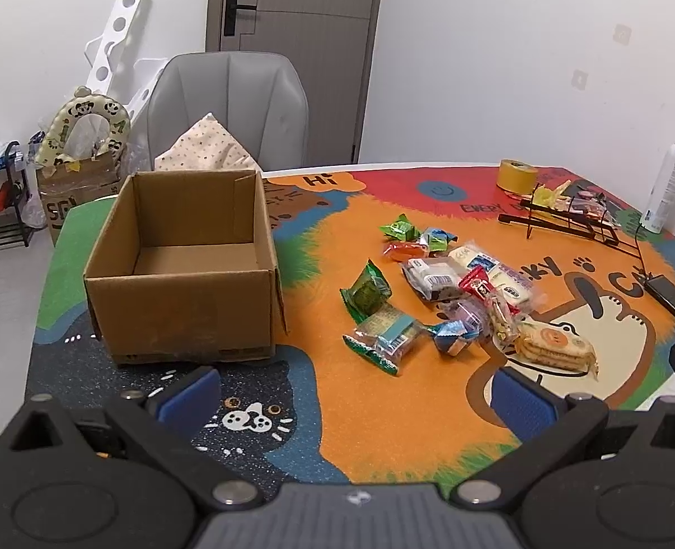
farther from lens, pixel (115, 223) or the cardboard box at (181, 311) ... pixel (115, 223)
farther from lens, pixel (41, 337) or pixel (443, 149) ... pixel (443, 149)
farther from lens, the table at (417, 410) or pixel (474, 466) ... the table at (417, 410)
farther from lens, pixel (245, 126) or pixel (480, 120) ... pixel (480, 120)
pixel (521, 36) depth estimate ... 110.8 cm
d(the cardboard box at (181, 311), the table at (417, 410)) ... 21.0 cm
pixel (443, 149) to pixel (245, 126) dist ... 85.5 cm
